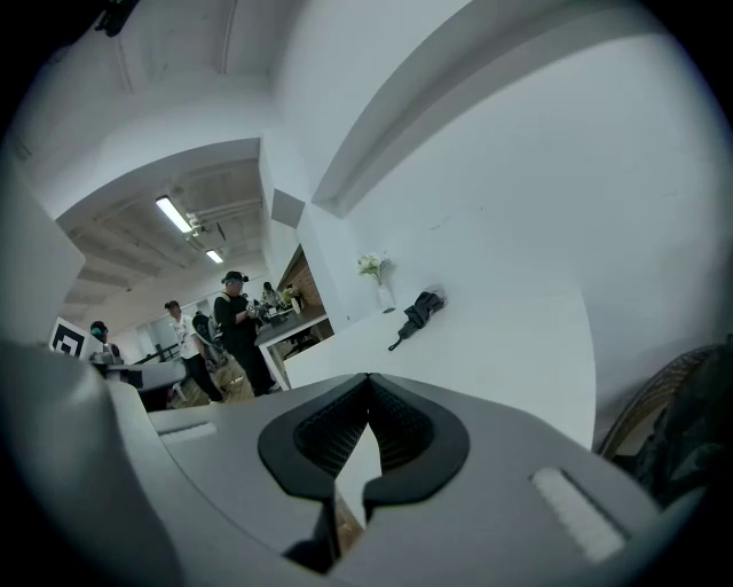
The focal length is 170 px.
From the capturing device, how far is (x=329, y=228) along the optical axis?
0.983 metres

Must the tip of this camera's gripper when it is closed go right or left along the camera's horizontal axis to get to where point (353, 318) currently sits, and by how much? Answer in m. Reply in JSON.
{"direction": "left", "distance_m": 0.081}

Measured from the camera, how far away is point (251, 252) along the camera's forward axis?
4906 mm

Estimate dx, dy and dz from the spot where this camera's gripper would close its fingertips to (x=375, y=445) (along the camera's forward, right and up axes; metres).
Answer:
(0.090, 0.016, -0.168)

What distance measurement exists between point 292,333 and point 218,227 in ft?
11.324

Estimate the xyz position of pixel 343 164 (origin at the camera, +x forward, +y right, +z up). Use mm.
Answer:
(691, -117, 576)

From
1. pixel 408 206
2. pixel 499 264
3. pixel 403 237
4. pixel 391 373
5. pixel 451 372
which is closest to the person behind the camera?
pixel 451 372

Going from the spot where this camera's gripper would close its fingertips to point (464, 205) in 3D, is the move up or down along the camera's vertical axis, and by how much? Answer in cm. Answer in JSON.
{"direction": "up", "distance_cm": 30.9}

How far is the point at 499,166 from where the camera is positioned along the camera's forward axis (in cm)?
33.3

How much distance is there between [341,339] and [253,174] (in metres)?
3.290

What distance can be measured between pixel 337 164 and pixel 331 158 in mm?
49

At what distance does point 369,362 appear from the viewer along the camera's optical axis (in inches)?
16.92

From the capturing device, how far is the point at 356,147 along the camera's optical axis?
59.9 cm

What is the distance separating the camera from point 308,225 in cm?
99.9

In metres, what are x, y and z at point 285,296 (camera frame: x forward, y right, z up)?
(2.133, -1.081, -0.089)

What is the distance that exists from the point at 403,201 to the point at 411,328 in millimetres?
485

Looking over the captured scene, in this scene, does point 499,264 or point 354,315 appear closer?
point 499,264

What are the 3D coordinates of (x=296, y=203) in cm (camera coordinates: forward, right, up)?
(95.1, -44.3, 52.7)

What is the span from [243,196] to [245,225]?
1115 millimetres

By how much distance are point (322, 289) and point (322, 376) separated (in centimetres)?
81.9

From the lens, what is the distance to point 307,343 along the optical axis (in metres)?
2.855

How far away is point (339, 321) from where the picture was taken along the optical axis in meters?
1.133

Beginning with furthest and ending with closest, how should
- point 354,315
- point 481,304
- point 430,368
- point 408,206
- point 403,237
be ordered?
point 354,315, point 403,237, point 408,206, point 481,304, point 430,368

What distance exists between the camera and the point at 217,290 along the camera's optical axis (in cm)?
445.6

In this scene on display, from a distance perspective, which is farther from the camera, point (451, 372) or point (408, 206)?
point (408, 206)

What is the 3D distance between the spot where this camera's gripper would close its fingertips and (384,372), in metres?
0.297

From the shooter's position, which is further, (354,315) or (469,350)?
(354,315)
